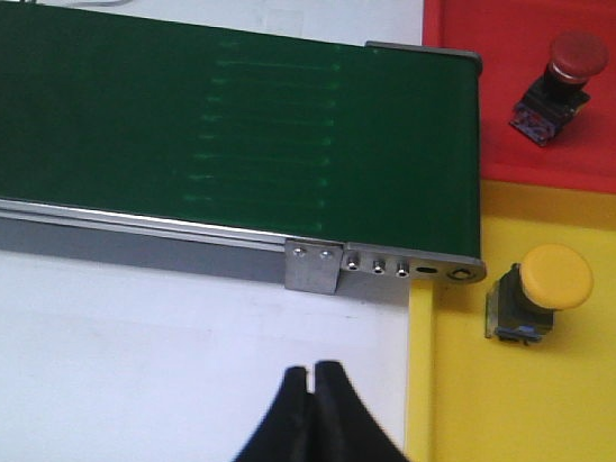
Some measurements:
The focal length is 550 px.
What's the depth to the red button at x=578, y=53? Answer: 36.7 centimeters.
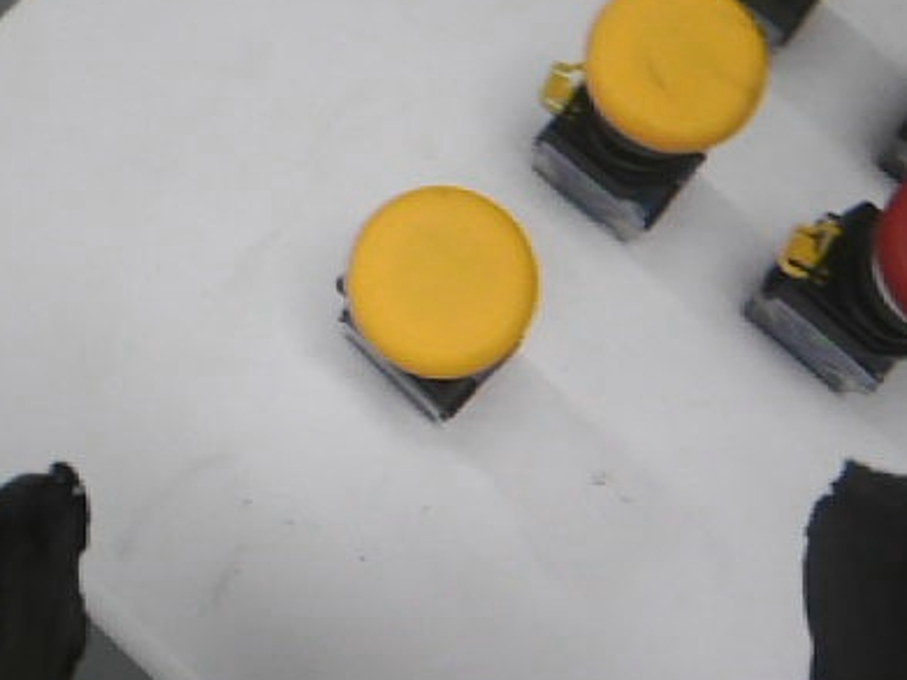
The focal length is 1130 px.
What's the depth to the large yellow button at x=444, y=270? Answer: 22.2 centimeters.
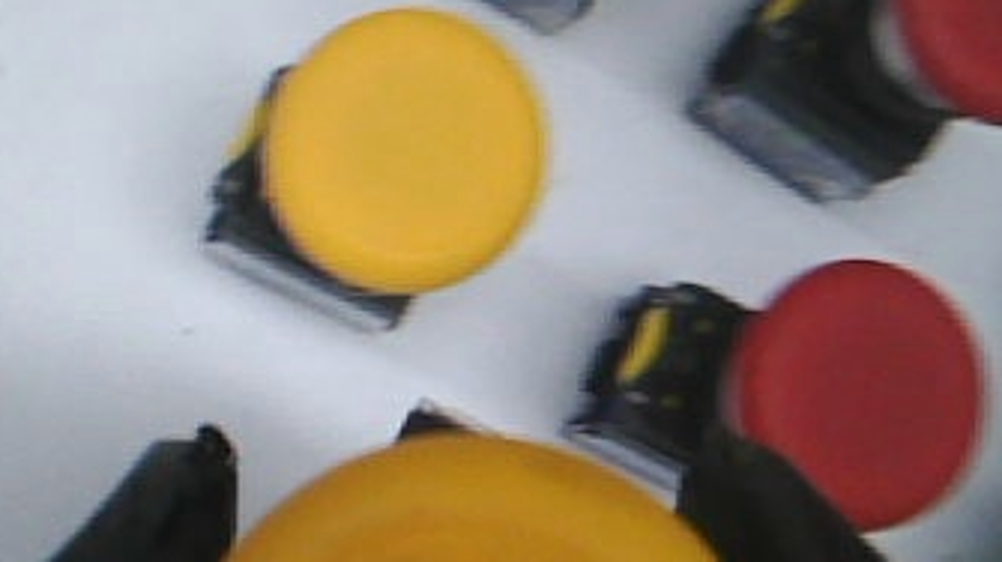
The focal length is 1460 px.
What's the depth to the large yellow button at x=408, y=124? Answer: 19.1 centimeters.
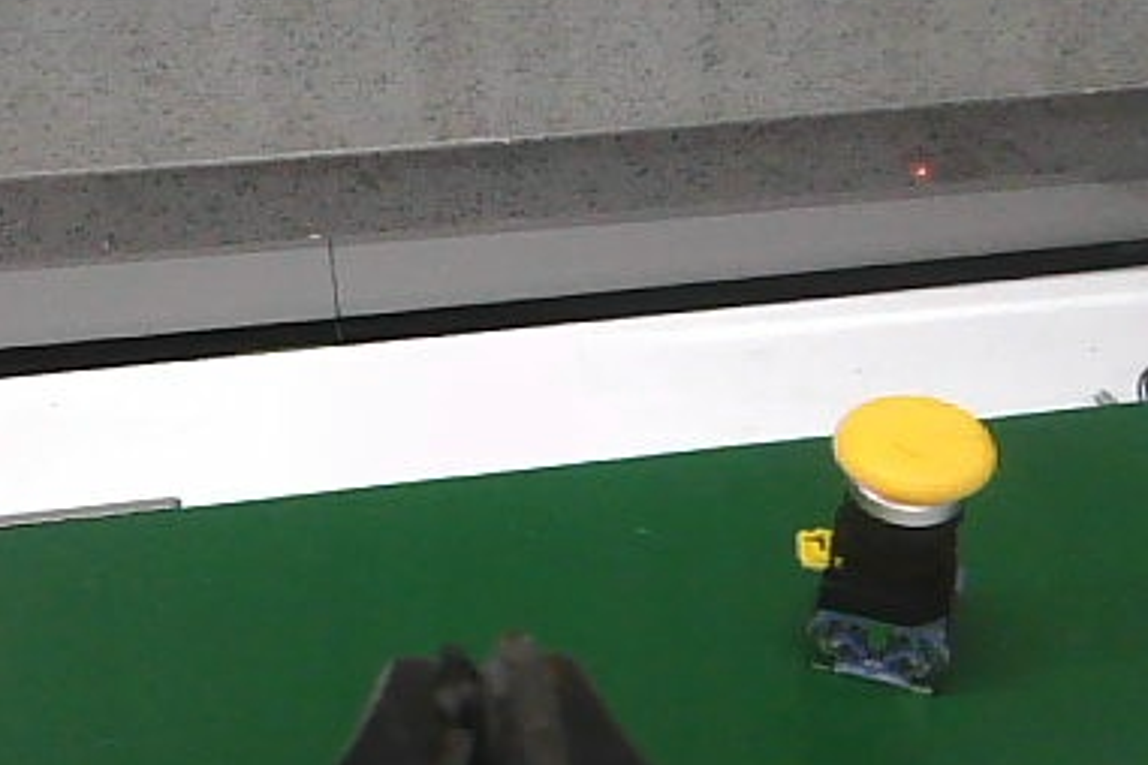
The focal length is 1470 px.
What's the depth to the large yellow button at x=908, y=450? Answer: 37.1 centimeters.
